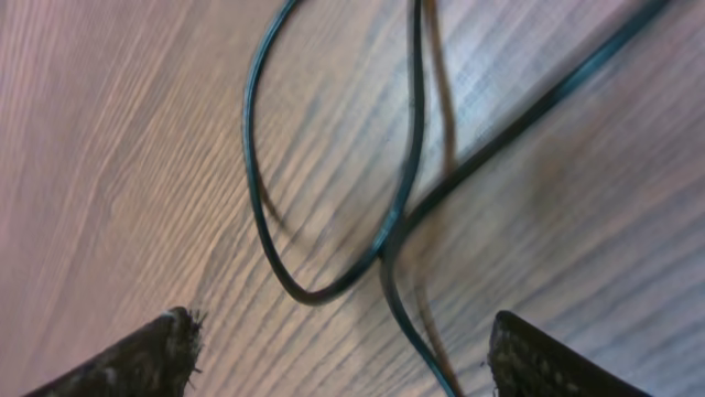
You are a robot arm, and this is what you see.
Input: What distance separates the surface at column 588, row 111 from the camera? Round it.
Output: 12cm.
Input: Please compute the straight-line distance between the surface at column 164, row 186 and the surface at column 58, row 84. Round it.
Output: 12cm.
Input: What's the distance to the surface at column 55, row 161 from the camera position? Round it.
Output: 26cm.
